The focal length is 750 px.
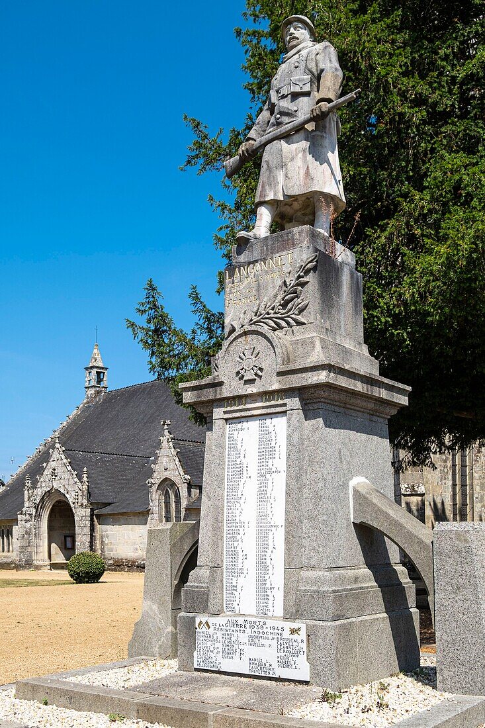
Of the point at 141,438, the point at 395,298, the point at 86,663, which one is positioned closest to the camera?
the point at 86,663

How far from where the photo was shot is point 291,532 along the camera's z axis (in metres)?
6.46

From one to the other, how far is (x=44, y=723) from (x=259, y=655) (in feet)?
5.90

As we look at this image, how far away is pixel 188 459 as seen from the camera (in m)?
33.7

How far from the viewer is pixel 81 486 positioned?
117ft

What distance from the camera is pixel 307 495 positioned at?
6453mm

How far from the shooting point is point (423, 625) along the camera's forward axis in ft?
44.3

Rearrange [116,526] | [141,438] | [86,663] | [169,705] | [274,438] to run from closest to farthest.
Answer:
1. [169,705]
2. [274,438]
3. [86,663]
4. [116,526]
5. [141,438]

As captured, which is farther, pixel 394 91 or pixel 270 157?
pixel 394 91

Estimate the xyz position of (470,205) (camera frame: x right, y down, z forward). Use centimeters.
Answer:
(373, -260, 1238)

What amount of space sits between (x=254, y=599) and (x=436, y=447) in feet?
42.2

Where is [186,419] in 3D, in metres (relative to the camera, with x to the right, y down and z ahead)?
(-2.99, 3.00, 40.53)

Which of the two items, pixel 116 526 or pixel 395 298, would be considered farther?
pixel 116 526

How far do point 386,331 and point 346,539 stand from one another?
6905 mm

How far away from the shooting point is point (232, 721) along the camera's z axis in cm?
531

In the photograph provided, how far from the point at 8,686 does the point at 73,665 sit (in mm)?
2290

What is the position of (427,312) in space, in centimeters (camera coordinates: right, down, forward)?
(303, -85, 1237)

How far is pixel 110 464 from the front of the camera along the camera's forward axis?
1528 inches

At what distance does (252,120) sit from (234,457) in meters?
10.6

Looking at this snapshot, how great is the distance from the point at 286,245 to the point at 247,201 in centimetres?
728

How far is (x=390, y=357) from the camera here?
1345cm

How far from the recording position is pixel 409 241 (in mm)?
13523
